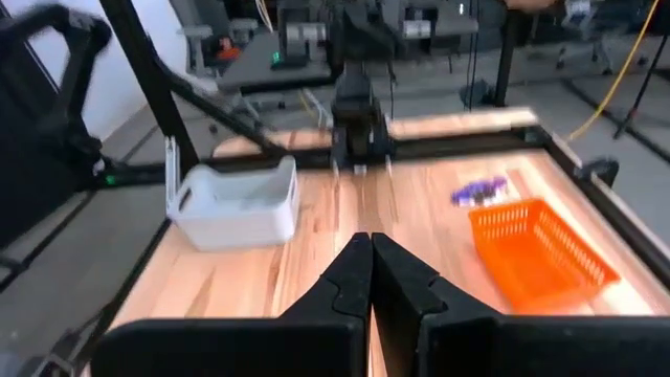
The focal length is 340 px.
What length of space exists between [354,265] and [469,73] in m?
3.464

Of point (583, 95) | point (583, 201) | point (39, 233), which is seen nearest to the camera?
point (583, 201)

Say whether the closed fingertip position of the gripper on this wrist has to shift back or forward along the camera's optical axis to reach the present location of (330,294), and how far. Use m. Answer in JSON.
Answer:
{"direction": "back", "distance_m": 0.044}

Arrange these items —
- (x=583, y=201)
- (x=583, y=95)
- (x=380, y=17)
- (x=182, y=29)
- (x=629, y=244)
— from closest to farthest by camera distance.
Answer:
(x=380, y=17) → (x=629, y=244) → (x=583, y=201) → (x=182, y=29) → (x=583, y=95)

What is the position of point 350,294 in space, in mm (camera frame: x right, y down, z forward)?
(2, 21, 65)

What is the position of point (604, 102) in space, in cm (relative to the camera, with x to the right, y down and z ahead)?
(179.7, -58.7, 228.6)

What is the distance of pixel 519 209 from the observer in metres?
0.486

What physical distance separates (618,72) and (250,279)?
348.7 centimetres

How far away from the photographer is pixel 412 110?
8.820ft

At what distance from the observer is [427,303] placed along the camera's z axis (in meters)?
0.062

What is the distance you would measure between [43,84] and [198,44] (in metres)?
0.967

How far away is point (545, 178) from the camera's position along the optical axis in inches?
23.63

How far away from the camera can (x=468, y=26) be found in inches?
36.64

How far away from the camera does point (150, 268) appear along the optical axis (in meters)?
0.541

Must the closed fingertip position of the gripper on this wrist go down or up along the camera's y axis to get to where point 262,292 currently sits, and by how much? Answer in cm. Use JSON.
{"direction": "down", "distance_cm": 13.0}

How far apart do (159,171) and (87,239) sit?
1.608m

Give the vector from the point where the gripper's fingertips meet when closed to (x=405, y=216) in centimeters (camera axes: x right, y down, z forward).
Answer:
(9.7, 2.8, 45.8)

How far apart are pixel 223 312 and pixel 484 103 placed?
8.850 ft

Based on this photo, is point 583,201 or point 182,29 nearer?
point 583,201

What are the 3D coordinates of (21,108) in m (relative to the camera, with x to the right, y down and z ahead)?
(-1.865, -0.465, 1.952)

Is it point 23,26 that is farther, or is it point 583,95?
point 583,95

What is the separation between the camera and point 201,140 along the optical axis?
2.650 m

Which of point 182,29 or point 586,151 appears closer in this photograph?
point 586,151

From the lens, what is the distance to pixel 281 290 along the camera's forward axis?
0.477 metres

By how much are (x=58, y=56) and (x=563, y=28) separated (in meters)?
4.165

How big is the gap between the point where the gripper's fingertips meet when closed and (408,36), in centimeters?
35.7

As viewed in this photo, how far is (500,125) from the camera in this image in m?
0.743
